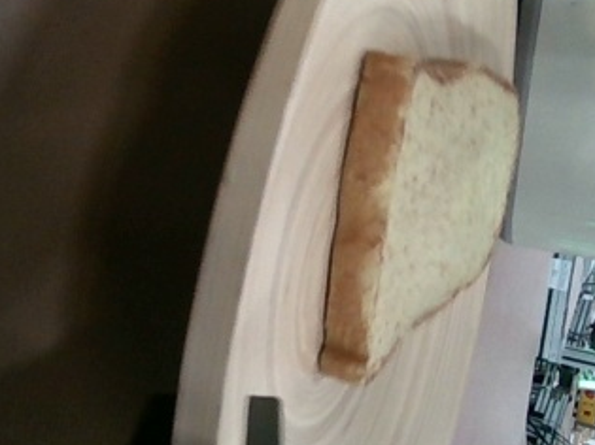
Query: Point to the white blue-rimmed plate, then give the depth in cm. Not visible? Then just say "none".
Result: none
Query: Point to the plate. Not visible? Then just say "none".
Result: (405, 14)
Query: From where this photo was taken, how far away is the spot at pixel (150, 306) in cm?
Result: about 19.2 cm
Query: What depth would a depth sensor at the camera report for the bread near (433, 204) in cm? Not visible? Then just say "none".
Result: about 24.6 cm
